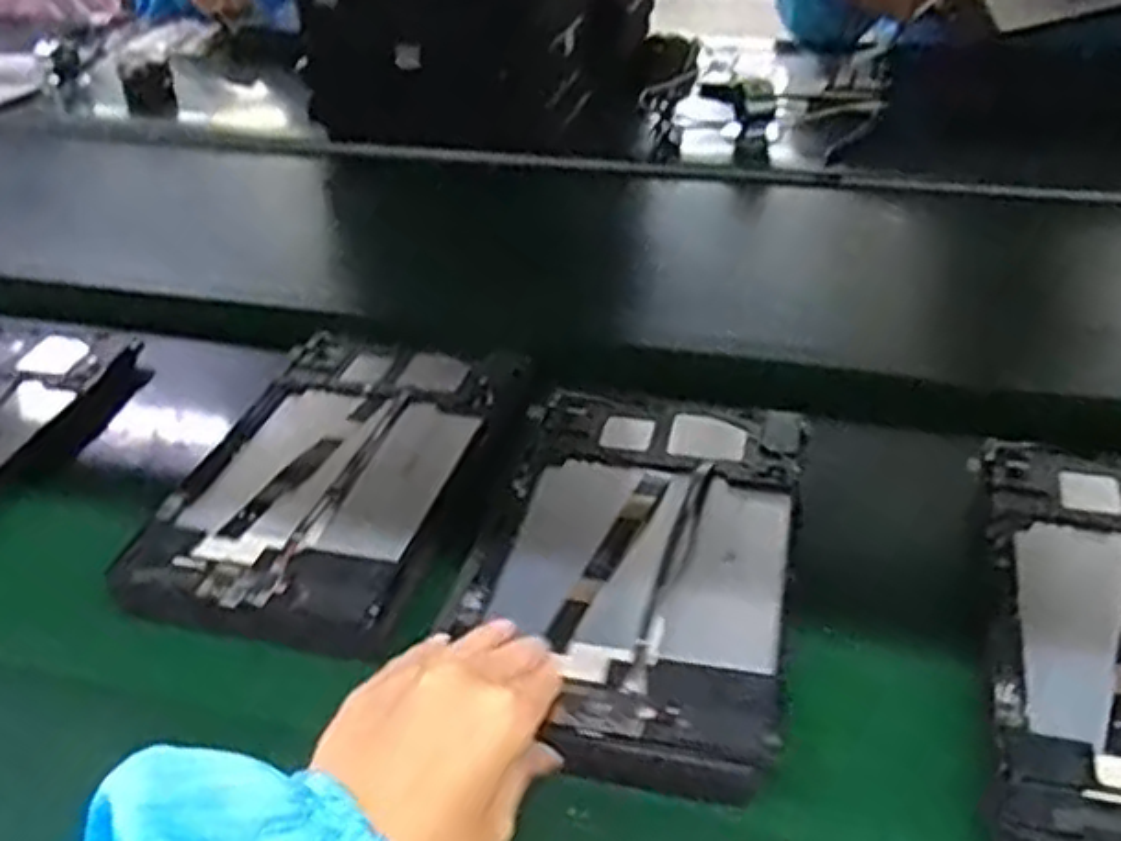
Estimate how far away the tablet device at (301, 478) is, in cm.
59.8
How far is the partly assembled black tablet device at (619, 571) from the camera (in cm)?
52.4
